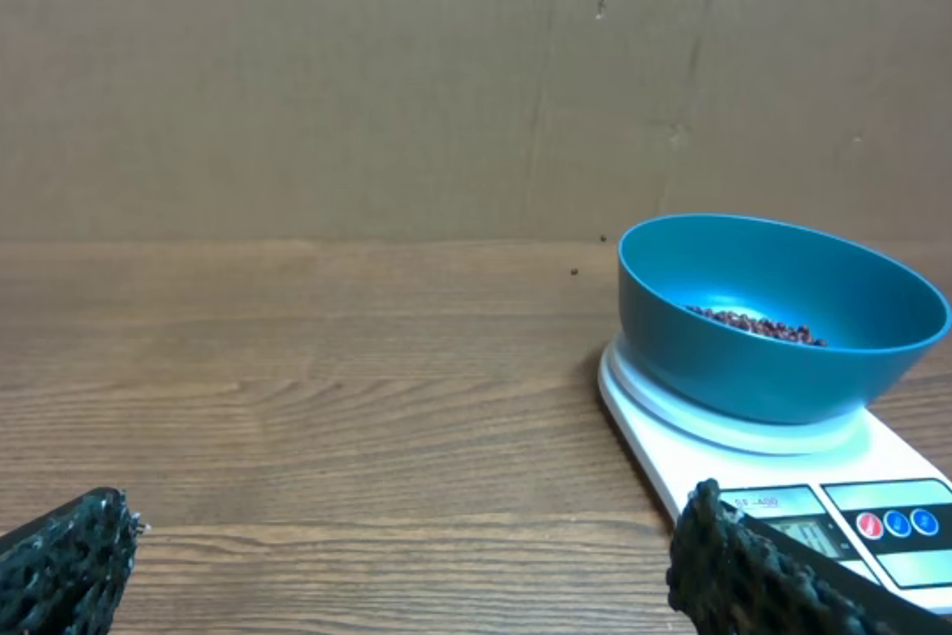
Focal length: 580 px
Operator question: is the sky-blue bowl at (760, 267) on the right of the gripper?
yep
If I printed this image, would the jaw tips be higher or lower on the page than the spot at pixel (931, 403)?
lower
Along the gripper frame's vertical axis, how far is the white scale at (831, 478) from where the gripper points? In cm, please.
down by 13.4 cm
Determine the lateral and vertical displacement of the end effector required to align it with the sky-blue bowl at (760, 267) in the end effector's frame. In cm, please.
right by 24.1 cm, down by 7.0 cm
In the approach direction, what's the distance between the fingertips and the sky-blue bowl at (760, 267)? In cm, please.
30.1 cm
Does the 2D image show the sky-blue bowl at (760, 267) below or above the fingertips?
above
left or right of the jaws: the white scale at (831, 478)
right
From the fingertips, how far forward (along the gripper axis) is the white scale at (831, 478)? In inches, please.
6.3 in
